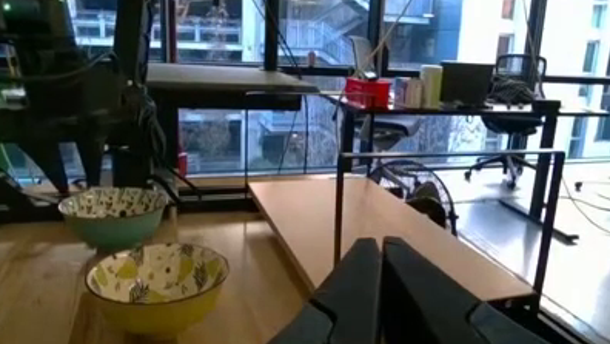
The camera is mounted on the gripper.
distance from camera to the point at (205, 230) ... 68 centimeters
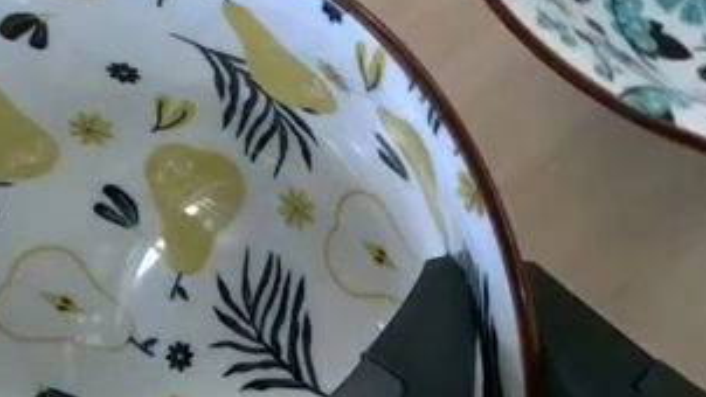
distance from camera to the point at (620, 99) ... 10 centimeters
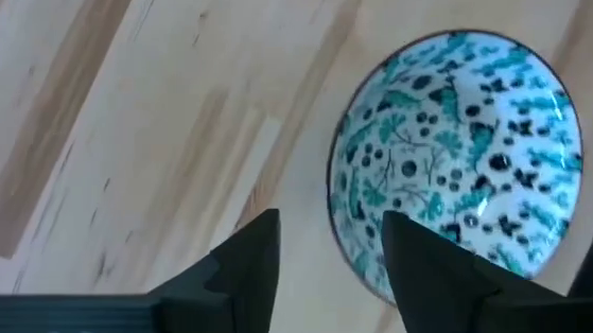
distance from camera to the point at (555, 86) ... 14 centimeters
